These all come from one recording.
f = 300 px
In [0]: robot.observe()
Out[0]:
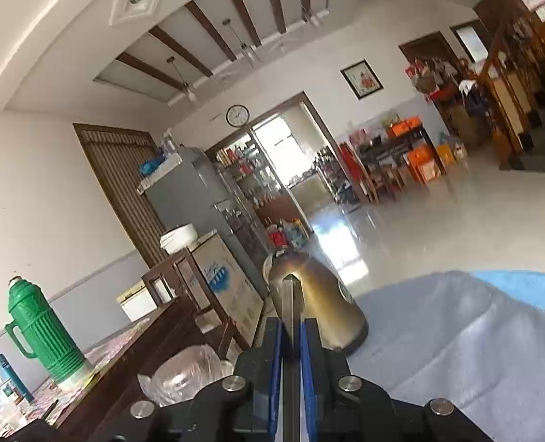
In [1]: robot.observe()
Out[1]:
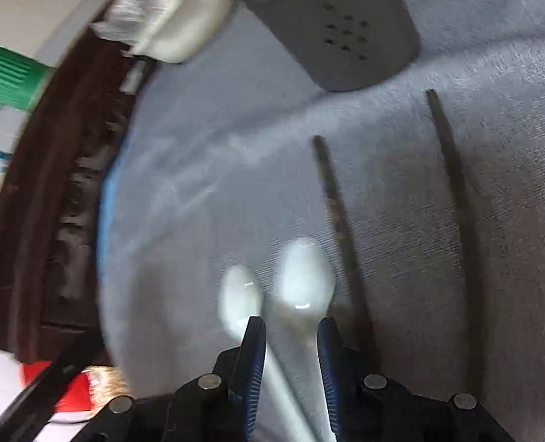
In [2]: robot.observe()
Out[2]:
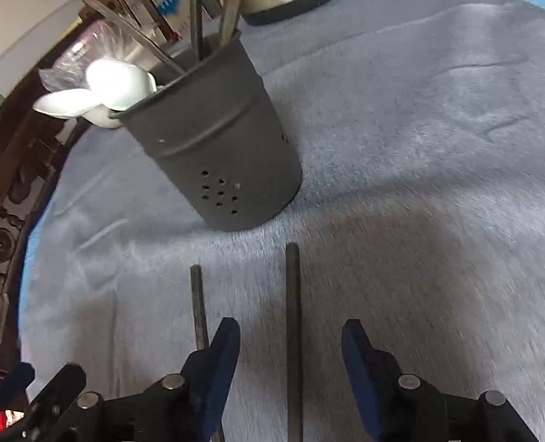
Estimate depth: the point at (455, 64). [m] The point at (455, 64) lies at roughly 0.19m from the camera.
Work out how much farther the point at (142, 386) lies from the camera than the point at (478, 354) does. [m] Compared with the point at (478, 354), the point at (142, 386) is farther from the lens by 0.07m.
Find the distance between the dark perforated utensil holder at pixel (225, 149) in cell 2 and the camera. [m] The dark perforated utensil holder at pixel (225, 149) in cell 2 sits 0.14m from the camera.
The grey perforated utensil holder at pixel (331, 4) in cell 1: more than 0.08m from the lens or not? yes
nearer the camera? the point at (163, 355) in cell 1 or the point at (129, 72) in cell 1 Comparing the point at (163, 355) in cell 1 and the point at (129, 72) in cell 1, the smaller distance from the camera belongs to the point at (163, 355) in cell 1.
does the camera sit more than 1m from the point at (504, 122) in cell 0 yes
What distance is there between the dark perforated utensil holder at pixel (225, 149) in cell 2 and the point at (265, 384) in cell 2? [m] A straight line from the dark perforated utensil holder at pixel (225, 149) in cell 2 to the point at (265, 384) in cell 2 would be 0.12m long.
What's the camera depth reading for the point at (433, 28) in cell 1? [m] The point at (433, 28) in cell 1 appears at a camera distance of 0.12m.
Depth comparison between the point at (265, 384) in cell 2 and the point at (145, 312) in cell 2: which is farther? Of the point at (265, 384) in cell 2 and the point at (145, 312) in cell 2, the one sitting further away is the point at (145, 312) in cell 2.
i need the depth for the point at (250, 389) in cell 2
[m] The depth of the point at (250, 389) in cell 2 is 0.14m.
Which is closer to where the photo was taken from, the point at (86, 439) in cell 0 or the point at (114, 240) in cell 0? Weighing the point at (86, 439) in cell 0 against the point at (114, 240) in cell 0 for camera distance, the nearer is the point at (86, 439) in cell 0.
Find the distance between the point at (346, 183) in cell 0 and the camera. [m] The depth of the point at (346, 183) in cell 0 is 4.72m.
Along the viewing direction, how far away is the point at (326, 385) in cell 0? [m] The z-distance from the camera to the point at (326, 385) in cell 0 is 0.07m.
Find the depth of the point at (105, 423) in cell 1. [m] Measured from the camera, the point at (105, 423) in cell 1 is 0.05m away.
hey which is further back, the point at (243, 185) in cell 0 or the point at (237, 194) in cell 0 Of the point at (243, 185) in cell 0 and the point at (237, 194) in cell 0, the one farther from the camera is the point at (243, 185) in cell 0.
